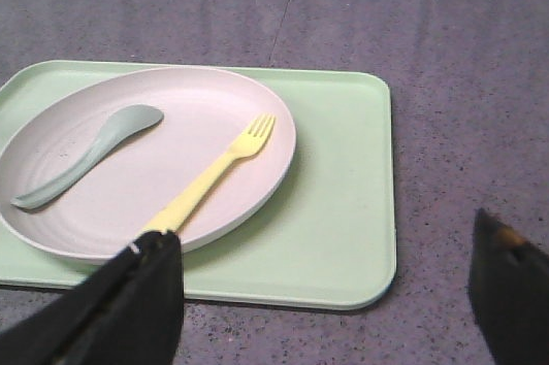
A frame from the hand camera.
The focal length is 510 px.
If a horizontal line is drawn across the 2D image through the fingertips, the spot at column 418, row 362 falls below it.
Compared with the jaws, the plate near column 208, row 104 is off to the left.
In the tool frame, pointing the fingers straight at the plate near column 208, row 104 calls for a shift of 10.1 cm to the left and 7.7 cm down.
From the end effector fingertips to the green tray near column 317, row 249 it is 23.5 cm.
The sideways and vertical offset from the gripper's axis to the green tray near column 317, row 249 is 0.1 cm to the left and 13.0 cm down.
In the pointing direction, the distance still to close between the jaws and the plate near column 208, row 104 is 34.8 cm.
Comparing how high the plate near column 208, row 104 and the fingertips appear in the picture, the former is higher.
